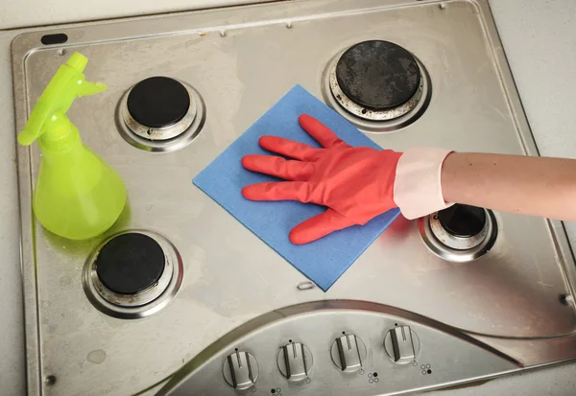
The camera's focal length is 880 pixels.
Is it the green spray bottle near (x=70, y=162) or the black burner cap near (x=377, y=75) that's closer to the camera? the green spray bottle
Is it the spray bottle cap near (x=60, y=105) or the burner ring near (x=378, y=116) that's closer to the camera? the spray bottle cap
Give me the range from the camera to the pink rubber glove near (x=324, y=179). Write numbers in words. ninety-nine centimetres
distance the green spray bottle near (x=70, y=162) and the blue cleaning cloth near (x=291, y=212)
Write numbers in words. twenty-six centimetres
How far does the camera sit from the blue cleaning cloth near (x=291, y=212)? Write numbers in words. one hundred one centimetres
What's the distance to the surface at (x=541, y=100) from the camera position? Write numbers in words. one hundred ten centimetres
What is the distance between the camera and the surface at (x=352, y=212)? Write numbers in words. ninety-eight centimetres
